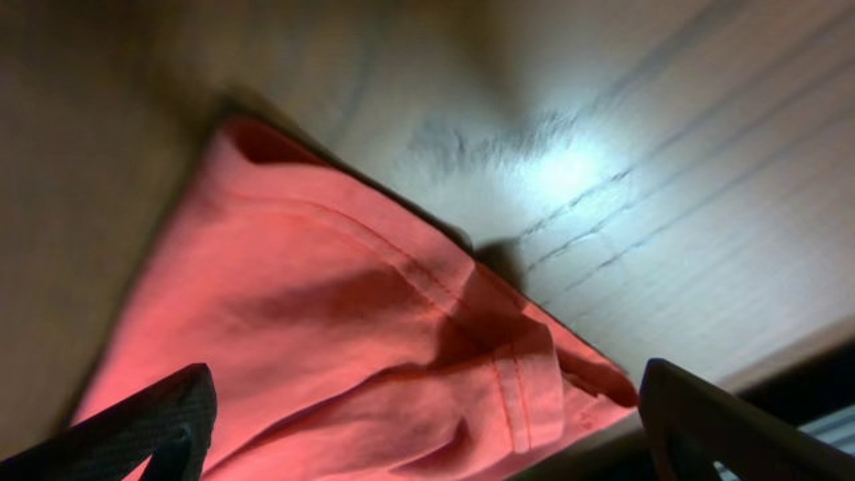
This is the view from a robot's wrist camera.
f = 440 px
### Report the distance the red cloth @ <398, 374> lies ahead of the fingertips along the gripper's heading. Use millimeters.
57mm

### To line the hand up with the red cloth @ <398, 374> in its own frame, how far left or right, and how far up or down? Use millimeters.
left 10mm; down 45mm

